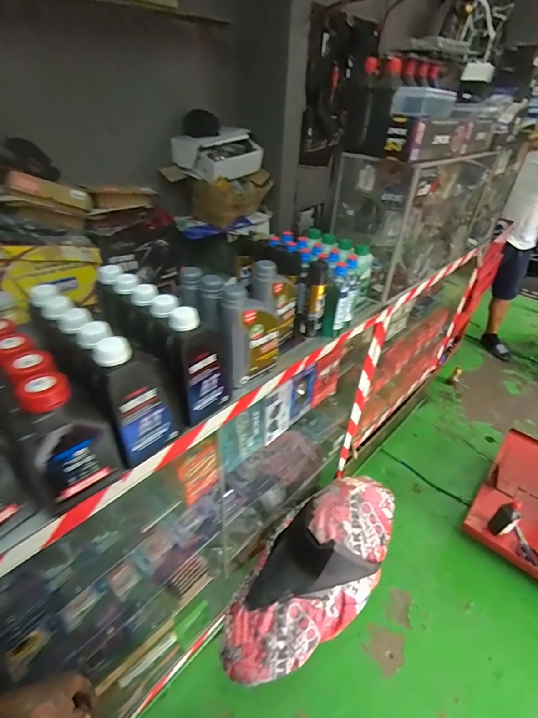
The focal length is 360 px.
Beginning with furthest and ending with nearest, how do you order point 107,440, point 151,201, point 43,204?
point 151,201
point 43,204
point 107,440

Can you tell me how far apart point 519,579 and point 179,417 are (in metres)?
1.631

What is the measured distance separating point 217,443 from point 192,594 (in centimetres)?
58.2

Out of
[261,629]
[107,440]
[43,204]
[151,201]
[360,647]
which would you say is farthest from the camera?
[151,201]

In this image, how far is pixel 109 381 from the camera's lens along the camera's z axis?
500 millimetres

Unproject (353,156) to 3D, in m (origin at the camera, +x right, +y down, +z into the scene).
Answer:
(0.236, -0.562, 1.015)

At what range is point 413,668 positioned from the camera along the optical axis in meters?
1.228

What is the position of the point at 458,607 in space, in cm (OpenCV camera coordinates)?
(72.1, 94.4, 138.9)

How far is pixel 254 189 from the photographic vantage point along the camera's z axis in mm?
2196

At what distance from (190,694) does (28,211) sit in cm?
178.8

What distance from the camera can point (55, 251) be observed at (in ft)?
4.875

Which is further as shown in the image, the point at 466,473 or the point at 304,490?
the point at 466,473

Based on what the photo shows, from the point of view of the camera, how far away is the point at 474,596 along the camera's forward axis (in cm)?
143.7

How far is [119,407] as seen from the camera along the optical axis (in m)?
0.533

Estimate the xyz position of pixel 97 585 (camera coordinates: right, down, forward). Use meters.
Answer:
(-0.393, 0.518, 0.834)

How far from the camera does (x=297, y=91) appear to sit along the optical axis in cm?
194.0

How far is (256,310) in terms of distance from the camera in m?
0.707

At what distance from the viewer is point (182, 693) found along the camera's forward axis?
114.2 centimetres

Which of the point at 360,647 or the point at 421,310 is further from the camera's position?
the point at 421,310

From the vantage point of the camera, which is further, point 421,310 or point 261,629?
point 421,310

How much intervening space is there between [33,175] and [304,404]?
1452mm

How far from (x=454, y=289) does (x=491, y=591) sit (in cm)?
131.5

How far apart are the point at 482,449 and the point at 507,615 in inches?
32.80
